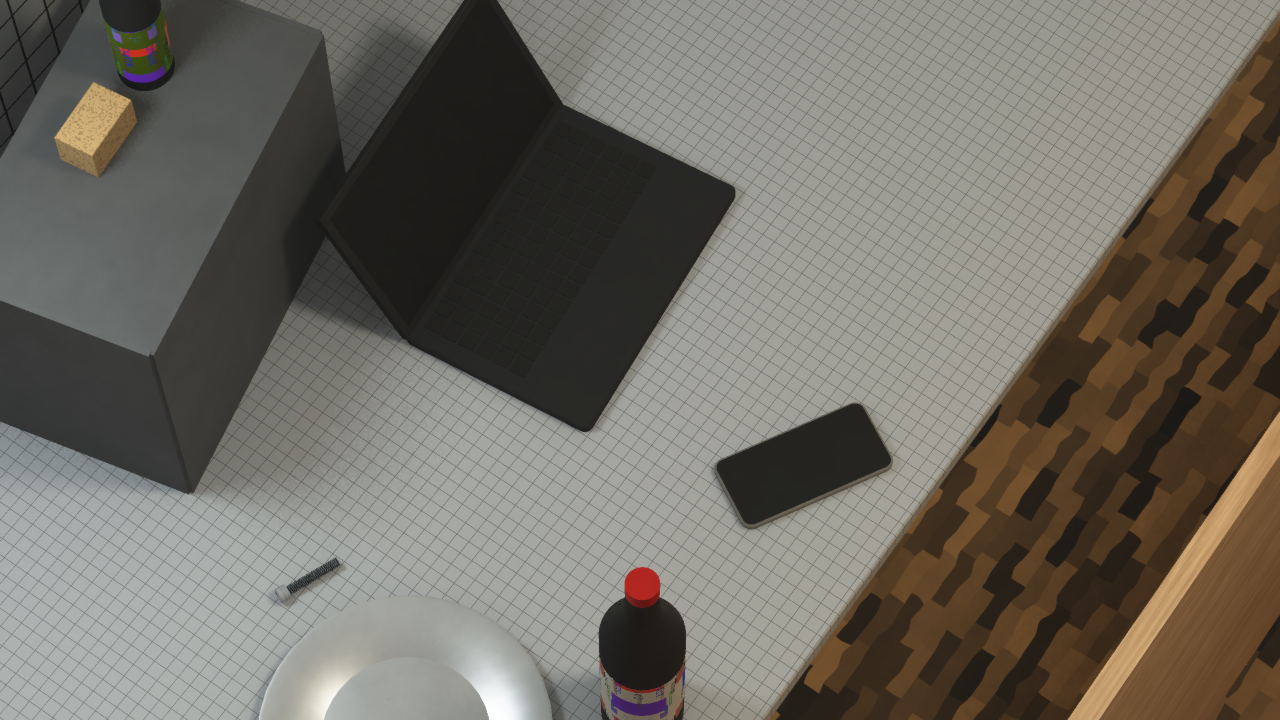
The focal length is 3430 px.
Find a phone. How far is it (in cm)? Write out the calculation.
Position in the image: (803, 465)
Opposite edges: (728, 497), (878, 432)
Apparent size = √((878 − 728)² + (497 − 432)²) = 163 px
Actual size ≈ 15.7 cm
Depth = focal length × actual size / apparent size = 3430 × 15.7 / 163 = 330.4 cm
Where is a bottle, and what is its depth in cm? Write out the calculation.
Position in the image: (642, 654)
Opposite edges: (599, 643), (685, 643)
Apparent size = 685 − 599 = 86 px
Actual size ≈ 7.4 cm
Depth = focal length × actual size / apparent size = 3430 × 7.4 / 86 = 295.1 cm
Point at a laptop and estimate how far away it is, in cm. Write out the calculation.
Position in the image: (518, 224)
Opposite edges: (380, 123), (662, 314)
Apparent size = √((662 − 380)² + (314 − 123)²) = 341 px
Actual size ≈ 33.4 cm
Depth = focal length × actual size / apparent size = 3430 × 33.4 / 341 = 336.0 cm
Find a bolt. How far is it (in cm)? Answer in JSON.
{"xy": [305, 580], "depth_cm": 318.5}
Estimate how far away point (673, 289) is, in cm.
331.8
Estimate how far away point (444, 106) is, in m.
3.270
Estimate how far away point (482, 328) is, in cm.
329.8
